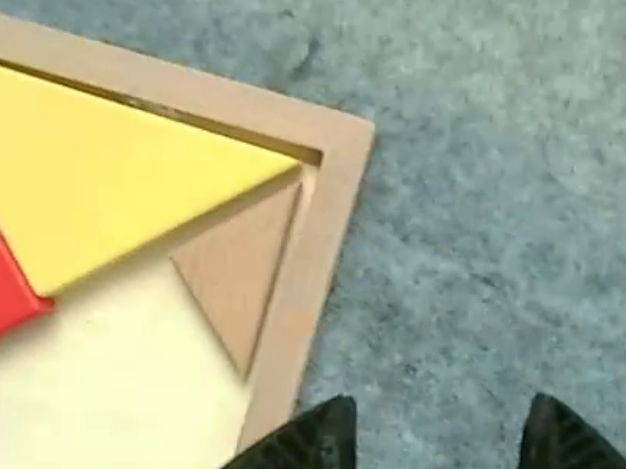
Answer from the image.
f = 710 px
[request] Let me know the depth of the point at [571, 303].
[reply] 0.164 meters
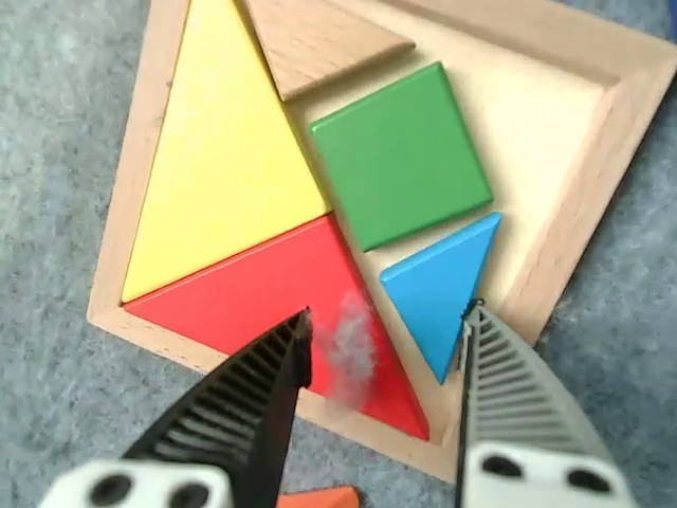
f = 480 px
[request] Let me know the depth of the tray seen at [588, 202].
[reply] 0.114 meters
